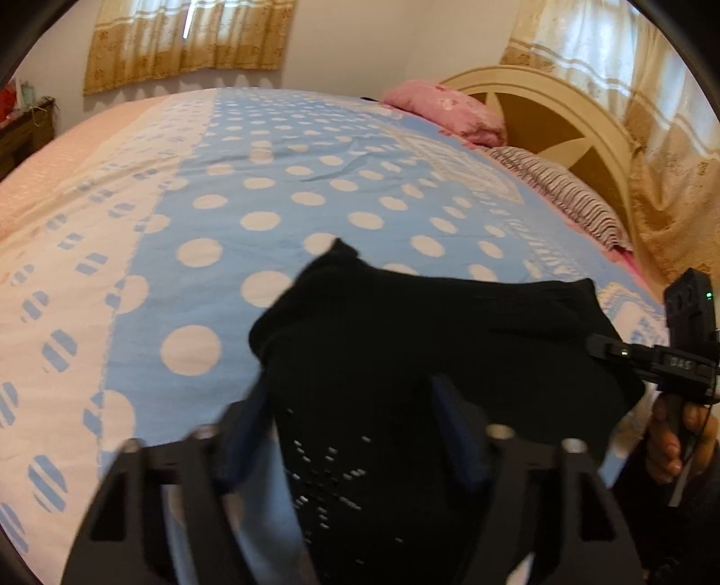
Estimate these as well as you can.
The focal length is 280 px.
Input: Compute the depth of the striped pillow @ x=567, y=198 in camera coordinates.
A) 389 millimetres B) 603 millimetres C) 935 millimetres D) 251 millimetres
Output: B
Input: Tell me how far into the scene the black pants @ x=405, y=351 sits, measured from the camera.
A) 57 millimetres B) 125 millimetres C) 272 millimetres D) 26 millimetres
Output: B
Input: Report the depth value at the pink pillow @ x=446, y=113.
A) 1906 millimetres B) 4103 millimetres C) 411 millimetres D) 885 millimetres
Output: D
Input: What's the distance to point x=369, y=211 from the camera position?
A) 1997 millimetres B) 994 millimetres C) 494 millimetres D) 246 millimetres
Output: D
